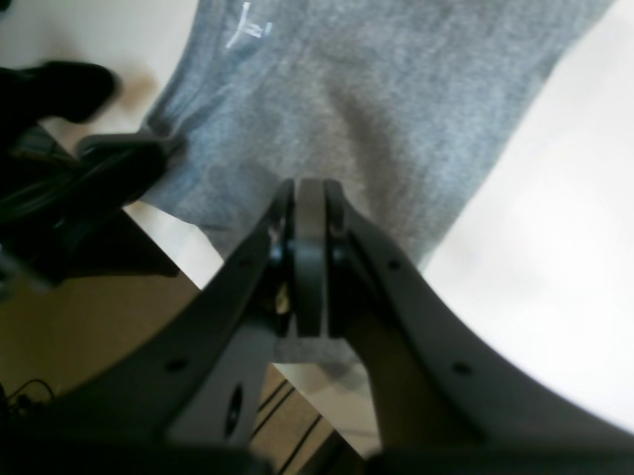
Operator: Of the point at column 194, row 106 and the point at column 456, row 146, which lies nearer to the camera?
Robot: The point at column 456, row 146 sits closer.
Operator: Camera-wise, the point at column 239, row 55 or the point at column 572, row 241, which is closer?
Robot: The point at column 572, row 241 is closer to the camera.
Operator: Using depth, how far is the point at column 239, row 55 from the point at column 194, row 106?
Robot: Close to 5 centimetres.
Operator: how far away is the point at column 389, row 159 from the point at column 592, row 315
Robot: It's about 13 centimetres.
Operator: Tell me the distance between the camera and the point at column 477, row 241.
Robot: Around 20 centimetres.
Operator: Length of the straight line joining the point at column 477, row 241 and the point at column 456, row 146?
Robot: ~5 centimetres
